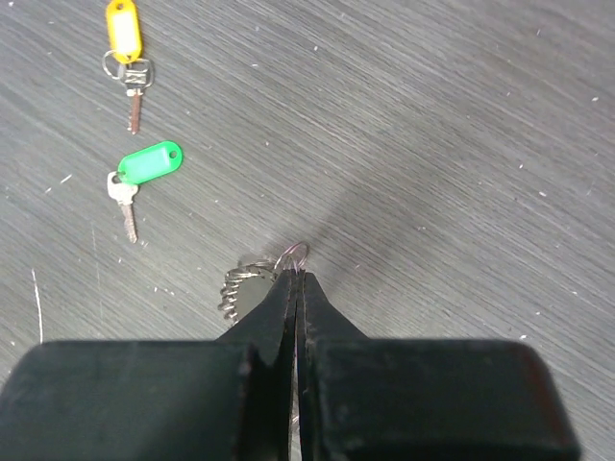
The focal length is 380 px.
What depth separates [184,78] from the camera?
0.858 ft

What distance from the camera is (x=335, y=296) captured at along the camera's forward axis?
0.827ft

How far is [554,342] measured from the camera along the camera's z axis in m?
0.234

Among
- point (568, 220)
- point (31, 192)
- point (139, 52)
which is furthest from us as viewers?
point (31, 192)

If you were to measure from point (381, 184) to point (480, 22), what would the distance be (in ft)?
0.388

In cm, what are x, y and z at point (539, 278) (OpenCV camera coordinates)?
(14.8, 2.7, 23.4)

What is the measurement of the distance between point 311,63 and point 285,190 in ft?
0.281

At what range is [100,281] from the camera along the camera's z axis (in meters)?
0.276

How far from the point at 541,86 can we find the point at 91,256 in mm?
325

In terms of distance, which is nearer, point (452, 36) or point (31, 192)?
point (452, 36)

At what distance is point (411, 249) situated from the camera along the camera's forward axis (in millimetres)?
244

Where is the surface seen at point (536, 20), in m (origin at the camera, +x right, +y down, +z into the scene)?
(0.144, -0.132, 0.229)

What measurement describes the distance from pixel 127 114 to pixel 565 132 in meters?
0.291

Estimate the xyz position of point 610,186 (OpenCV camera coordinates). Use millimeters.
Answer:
(187, -29, 227)

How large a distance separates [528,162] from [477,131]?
37mm

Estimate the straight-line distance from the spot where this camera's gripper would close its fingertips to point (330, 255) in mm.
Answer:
104

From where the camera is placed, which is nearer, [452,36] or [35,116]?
[452,36]

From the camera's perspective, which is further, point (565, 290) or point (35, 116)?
point (35, 116)

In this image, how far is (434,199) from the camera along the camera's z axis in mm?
241

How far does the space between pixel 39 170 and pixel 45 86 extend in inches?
2.44

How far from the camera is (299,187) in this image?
0.253m

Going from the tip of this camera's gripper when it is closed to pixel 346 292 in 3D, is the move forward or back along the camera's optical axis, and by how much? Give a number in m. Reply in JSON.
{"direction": "forward", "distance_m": 0.102}

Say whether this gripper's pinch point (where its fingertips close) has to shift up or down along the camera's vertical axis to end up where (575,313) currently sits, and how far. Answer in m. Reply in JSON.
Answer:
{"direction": "down", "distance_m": 0.031}

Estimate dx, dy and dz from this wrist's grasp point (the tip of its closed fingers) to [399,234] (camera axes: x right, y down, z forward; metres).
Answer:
(0.065, -0.018, 0.096)

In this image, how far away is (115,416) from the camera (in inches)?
1.21

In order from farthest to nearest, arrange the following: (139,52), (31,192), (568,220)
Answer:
(31,192)
(139,52)
(568,220)

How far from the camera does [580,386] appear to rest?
23.3 cm
